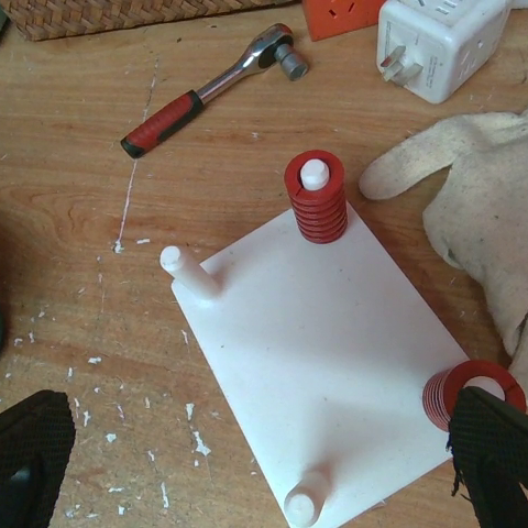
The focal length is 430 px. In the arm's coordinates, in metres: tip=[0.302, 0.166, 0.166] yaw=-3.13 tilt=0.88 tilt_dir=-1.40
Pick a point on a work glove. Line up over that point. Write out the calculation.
Work glove: pixel (525, 220)
Going straight down, the gripper lands at: (314, 427)
Gap right in the picture ≈ 0.116 m
Gap up in the picture ≈ 0.100 m
Picture right, in the arm's axes = (cos(yaw), sin(yaw)) = (cos(-3.13), sin(-3.13)) = (-1.000, -0.012)
Picture up, in the arm's axes = (-sin(yaw), cos(yaw)) = (0.012, -1.000)
Move = gap right * picture right + gap up * picture up = 0.116 * (-1.000, -0.012) + 0.100 * (0.012, -1.000) = (-0.115, -0.101) m
Target = tip + move = (0.302, 0.166) + (-0.115, -0.101) = (0.187, 0.065) m
Length of the move = sqrt((-0.115)^2 + (-0.101)^2) = 0.153 m
Lined up before the move (within 0.02 m)? 0.153 >= 0.02, so no
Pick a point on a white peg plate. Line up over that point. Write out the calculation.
White peg plate: pixel (327, 352)
Going straight down, the gripper lands at: (314, 427)
Gap right in the picture ≈ 0.008 m
Gap up in the picture ≈ 0.038 m
Picture right, in the arm's axes = (cos(yaw), sin(yaw)) = (cos(-3.13), sin(-3.13)) = (-1.000, -0.012)
Picture up, in the arm's axes = (-sin(yaw), cos(yaw)) = (0.012, -1.000)
Move = gap right * picture right + gap up * picture up = 0.008 * (-1.000, -0.012) + 0.038 * (0.012, -1.000) = (-0.008, -0.038) m
Target = tip + move = (0.302, 0.166) + (-0.008, -0.038) = (0.294, 0.128) m
Length of the move = sqrt((-0.008)^2 + (-0.038)^2) = 0.039 m
Lined up before the move (within 0.02 m)? 0.039 >= 0.02, so no
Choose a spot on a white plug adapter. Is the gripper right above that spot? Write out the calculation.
White plug adapter: pixel (437, 39)
Going straight down, the gripper lands at: (314, 427)
Gap right in the picture ≈ 0.083 m
Gap up in the picture ≈ 0.205 m
Picture right, in the arm's axes = (cos(yaw), sin(yaw)) = (cos(-3.13), sin(-3.13)) = (-1.000, -0.012)
Picture up, in the arm's axes = (-sin(yaw), cos(yaw)) = (0.012, -1.000)
Move = gap right * picture right + gap up * picture up = 0.083 * (-1.000, -0.012) + 0.205 * (0.012, -1.000) = (-0.081, -0.206) m
Target = tip + move = (0.302, 0.166) + (-0.081, -0.206) = (0.221, -0.040) m
Length of the move = sqrt((-0.081)^2 + (-0.206)^2) = 0.221 m
Lined up (within 0.02 m)? 0.221 >= 0.02, so no
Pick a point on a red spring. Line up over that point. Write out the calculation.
Red spring: pixel (316, 198)
Going straight down, the gripper lands at: (314, 427)
Gap right in the picture ≈ 0.010 m
Gap up in the picture ≈ 0.103 m
Picture right, in the arm's axes = (cos(yaw), sin(yaw)) = (cos(-3.13), sin(-3.13)) = (-1.000, -0.012)
Picture up, in the arm's axes = (-sin(yaw), cos(yaw)) = (0.012, -1.000)
Move = gap right * picture right + gap up * picture up = 0.010 * (-1.000, -0.012) + 0.103 * (0.012, -1.000) = (-0.009, -0.103) m
Target = tip + move = (0.302, 0.166) + (-0.009, -0.103) = (0.293, 0.063) m
Length of the move = sqrt((-0.009)^2 + (-0.103)^2) = 0.103 m
Lined up before the move (within 0.02 m)? 0.103 >= 0.02, so no
